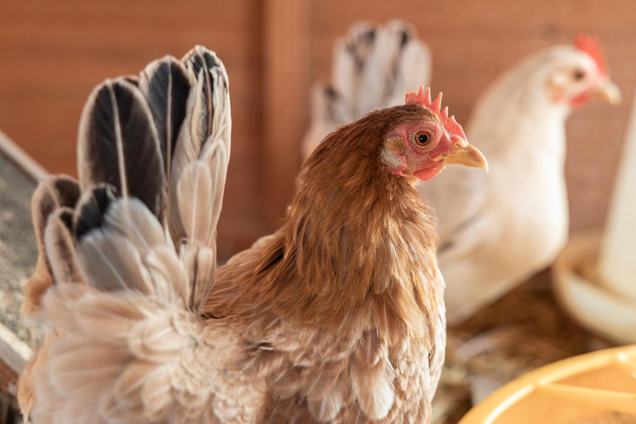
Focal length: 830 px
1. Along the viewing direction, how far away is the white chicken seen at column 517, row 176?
49.6 centimetres
